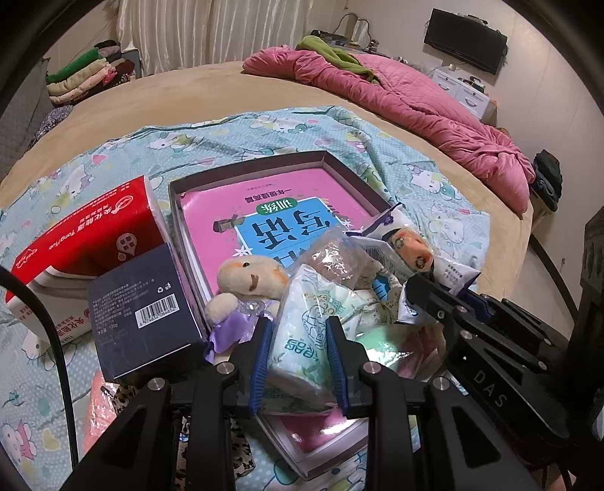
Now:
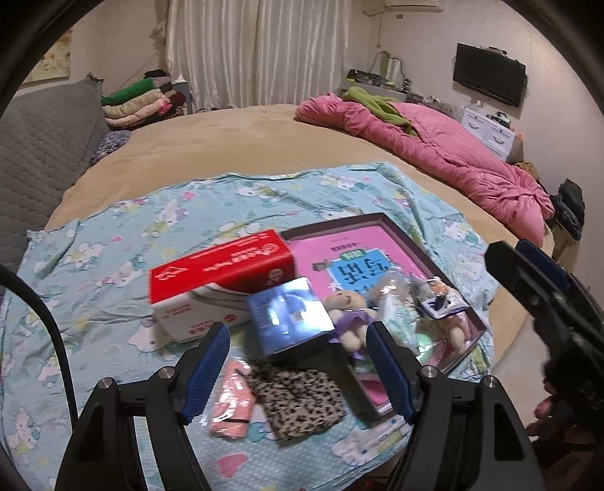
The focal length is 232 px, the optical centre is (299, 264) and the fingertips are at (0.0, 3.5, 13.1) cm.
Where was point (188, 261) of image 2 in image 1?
[44, 238]
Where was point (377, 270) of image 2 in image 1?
[313, 227]
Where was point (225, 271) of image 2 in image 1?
[64, 247]
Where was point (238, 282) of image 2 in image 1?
[75, 261]
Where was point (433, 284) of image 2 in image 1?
[399, 245]
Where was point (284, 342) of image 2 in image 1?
[121, 363]
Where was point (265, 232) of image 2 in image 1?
[129, 181]
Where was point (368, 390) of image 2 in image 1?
[287, 430]
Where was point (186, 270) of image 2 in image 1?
[36, 252]
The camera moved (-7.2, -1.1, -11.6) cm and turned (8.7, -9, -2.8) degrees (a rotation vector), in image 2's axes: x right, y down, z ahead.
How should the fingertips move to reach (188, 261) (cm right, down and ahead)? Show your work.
Same point in image 1: (44, 238)
Lens distortion: too large to triangulate
Depth ~ 25.6 cm
Right of the camera ~ -13.4 cm
Down from the camera ~ -0.3 cm
From the fingertips = (right, down, depth) - fingertips = (-13.4, -0.3, 25.6) - (0.0, 3.5, 13.1) = (-13.4, -3.8, 12.5) cm
Between the fingers? no
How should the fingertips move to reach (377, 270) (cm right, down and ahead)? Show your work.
Same point in image 1: (313, 227)
Lens distortion: too large to triangulate
Depth ~ 36.4 cm
Right of the camera ~ 12.7 cm
Down from the camera ~ 1.1 cm
From the fingertips = (right, down, depth) - fingertips = (12.7, 1.1, 36.4) - (0.0, 3.5, 13.1) = (12.7, -2.4, 23.3) cm
Between the fingers? no
